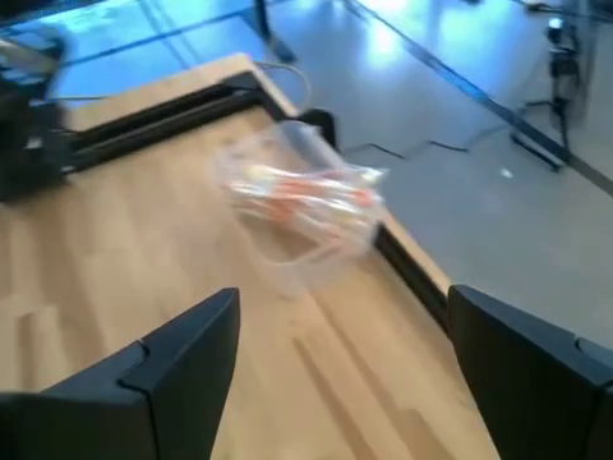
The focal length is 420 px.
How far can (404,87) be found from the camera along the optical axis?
216.1cm

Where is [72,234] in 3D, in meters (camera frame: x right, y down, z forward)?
(-0.312, 0.006, 0.551)

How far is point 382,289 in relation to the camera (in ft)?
1.511

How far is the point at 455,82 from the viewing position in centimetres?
215.7

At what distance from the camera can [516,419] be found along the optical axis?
0.251ft

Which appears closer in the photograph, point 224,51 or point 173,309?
point 173,309

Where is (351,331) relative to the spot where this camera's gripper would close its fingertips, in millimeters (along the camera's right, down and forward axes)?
(36, 88, 323)

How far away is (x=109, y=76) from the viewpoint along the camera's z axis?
97.35 inches

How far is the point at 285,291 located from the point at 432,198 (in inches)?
52.92

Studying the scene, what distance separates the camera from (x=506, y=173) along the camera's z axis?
67.62 inches

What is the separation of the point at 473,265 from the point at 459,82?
1.156 m

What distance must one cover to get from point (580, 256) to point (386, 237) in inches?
51.27

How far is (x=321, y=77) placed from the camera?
2291 mm

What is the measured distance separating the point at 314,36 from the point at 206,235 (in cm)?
239.8

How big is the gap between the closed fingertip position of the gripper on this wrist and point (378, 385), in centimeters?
32.1

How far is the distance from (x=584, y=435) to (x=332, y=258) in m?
0.379

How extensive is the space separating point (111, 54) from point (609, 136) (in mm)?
2821

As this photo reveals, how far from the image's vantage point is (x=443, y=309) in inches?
16.67

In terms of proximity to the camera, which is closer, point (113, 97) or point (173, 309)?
point (173, 309)

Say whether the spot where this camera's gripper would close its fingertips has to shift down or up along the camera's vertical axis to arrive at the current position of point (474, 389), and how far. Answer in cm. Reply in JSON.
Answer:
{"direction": "down", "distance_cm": 1.7}

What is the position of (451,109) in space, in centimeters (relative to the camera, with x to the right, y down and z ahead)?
(71.4, -59.3, 201.9)

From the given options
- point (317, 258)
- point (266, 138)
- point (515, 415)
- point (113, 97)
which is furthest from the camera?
point (113, 97)

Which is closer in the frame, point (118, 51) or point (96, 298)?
point (96, 298)

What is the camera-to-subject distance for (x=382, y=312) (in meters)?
0.443

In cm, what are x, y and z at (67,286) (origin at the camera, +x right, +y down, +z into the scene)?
(-28.8, 6.9, 49.8)

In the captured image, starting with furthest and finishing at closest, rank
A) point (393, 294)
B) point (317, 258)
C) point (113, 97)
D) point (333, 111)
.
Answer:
1. point (333, 111)
2. point (113, 97)
3. point (393, 294)
4. point (317, 258)

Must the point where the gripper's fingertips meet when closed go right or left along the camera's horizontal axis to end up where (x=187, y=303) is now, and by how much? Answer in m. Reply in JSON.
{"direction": "left", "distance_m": 0.147}
